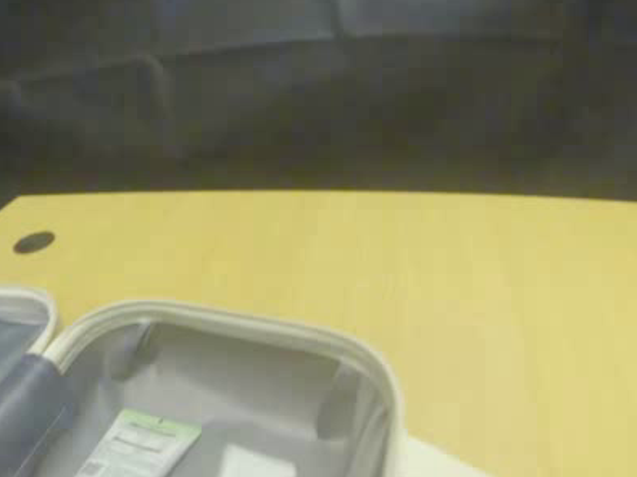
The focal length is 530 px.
1. From the camera, how far is the point at 126,115? Tell me briefly.
Approximately 763 mm.
2. Measure the wooden table @ 621,390 to the point at 502,55, straight line. Tell me briefly. If something is missing from the image, reply 'n/a'.
It comes to 506 mm.
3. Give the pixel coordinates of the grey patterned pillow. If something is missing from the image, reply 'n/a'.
n/a
4. which is deeper the point at 81,174 or the point at 492,321
Tell me briefly.
My answer is the point at 81,174.
